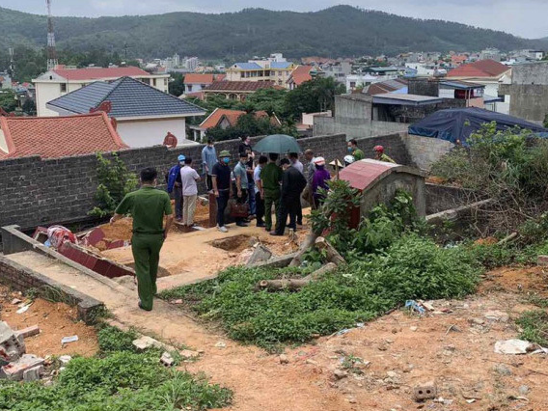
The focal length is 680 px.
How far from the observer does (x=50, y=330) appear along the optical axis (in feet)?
24.2

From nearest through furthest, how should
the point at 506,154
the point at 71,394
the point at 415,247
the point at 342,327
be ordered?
the point at 71,394 → the point at 342,327 → the point at 415,247 → the point at 506,154

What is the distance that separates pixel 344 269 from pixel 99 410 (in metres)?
4.22

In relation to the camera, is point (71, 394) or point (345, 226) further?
point (345, 226)

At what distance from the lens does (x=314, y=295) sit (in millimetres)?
7196

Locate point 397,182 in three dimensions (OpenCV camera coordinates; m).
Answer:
(1.79, -0.33, 9.88)

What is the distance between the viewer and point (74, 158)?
45.1ft

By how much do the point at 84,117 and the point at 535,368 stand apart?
1568 centimetres

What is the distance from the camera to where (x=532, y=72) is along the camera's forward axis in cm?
3538

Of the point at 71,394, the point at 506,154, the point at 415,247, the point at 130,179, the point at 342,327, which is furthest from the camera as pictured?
the point at 130,179

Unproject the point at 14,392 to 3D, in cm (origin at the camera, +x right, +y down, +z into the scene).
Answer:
(-195, 140, 518)

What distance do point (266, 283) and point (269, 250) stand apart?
2737mm

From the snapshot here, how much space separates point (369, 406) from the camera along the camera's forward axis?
496 centimetres

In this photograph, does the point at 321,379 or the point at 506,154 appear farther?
the point at 506,154

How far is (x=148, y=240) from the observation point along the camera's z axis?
294 inches

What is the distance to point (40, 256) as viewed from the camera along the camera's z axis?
10366 mm

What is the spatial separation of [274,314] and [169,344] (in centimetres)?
105

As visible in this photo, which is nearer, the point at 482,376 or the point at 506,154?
the point at 482,376

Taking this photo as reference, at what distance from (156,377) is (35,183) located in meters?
8.83

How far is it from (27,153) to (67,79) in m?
61.0

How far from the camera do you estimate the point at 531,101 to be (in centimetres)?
3426

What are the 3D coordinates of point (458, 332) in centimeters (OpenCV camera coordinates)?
(173, 119, 635)

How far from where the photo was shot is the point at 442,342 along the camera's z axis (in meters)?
6.06
